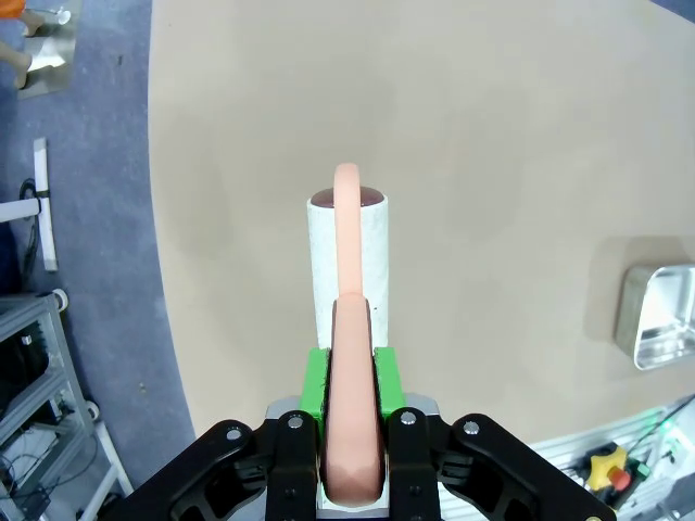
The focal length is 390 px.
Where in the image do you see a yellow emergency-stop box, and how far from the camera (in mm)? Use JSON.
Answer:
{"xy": [608, 472], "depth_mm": 588}

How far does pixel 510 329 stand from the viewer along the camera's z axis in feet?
1.336

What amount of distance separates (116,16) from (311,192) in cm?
124.0

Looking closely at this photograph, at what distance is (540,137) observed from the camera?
0.363 m

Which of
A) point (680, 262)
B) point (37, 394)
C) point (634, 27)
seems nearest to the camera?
point (634, 27)

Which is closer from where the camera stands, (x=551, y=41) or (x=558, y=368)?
(x=551, y=41)

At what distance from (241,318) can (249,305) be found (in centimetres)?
1.7

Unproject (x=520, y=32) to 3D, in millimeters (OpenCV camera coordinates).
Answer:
(184, -248, 337)

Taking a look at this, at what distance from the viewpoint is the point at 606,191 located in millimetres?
379

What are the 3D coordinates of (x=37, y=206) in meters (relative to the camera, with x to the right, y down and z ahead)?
(-1.081, -0.210, 1.071)

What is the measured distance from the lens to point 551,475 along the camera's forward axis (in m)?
0.078

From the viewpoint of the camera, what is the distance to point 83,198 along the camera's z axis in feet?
3.678

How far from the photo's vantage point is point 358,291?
17.5cm

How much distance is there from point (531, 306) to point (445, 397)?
14.1 cm

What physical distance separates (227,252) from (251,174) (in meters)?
0.079

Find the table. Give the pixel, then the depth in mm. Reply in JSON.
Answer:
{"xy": [489, 130], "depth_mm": 359}

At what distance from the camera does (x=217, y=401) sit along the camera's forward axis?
41.0 cm

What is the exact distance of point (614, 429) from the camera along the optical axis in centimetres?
63.5

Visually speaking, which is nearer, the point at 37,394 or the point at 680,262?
the point at 680,262
